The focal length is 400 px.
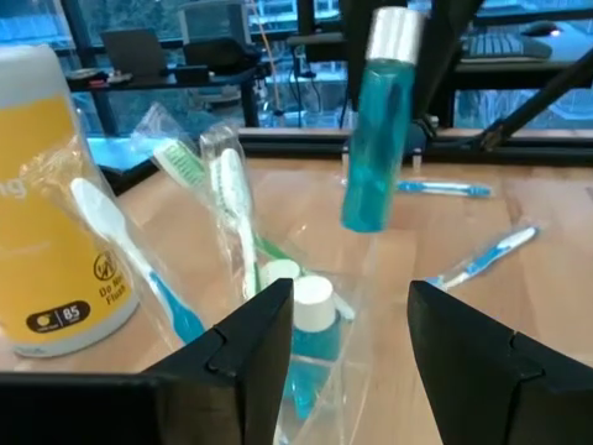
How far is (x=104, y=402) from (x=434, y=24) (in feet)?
0.54

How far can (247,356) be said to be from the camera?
0.06 meters

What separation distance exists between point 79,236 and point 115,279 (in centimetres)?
5.1

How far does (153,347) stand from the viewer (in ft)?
1.03

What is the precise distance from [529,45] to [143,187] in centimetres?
95.5

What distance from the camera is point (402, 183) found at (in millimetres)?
520

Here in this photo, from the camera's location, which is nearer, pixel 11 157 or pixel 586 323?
pixel 11 157

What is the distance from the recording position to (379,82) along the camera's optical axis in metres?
0.16

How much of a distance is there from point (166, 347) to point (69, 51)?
165.26 inches

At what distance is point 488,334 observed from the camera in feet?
0.24

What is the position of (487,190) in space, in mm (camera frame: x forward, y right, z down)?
(483, 235, -39)

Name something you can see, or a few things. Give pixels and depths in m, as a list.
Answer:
- canister [19,199]: 0.260 m
- tube [379,124]: 0.160 m

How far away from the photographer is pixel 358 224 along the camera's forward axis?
0.17m

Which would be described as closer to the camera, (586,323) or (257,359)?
(257,359)

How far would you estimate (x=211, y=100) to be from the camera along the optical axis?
301.6cm

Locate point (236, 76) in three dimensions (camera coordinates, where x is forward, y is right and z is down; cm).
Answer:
(203.8, -30.0, -73.9)

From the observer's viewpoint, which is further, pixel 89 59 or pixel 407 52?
pixel 89 59

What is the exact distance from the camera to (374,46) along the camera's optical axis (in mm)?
160
